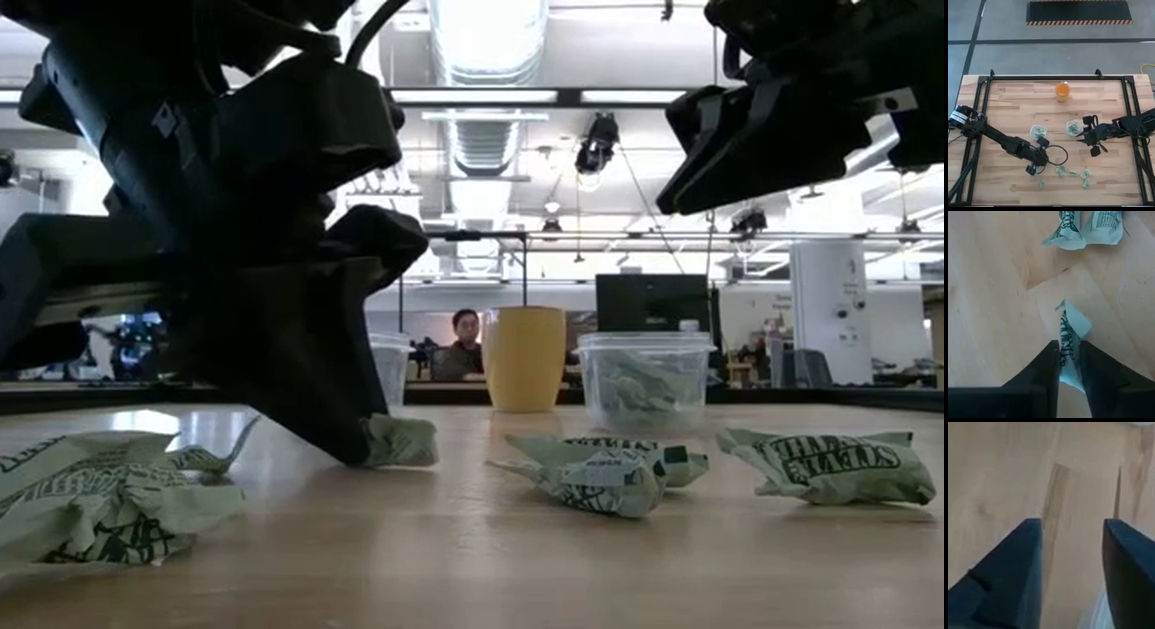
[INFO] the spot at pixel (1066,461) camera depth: 27.4 centimeters
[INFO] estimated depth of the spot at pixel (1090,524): 26.1 centimeters
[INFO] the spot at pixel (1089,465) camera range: 27.8 centimeters
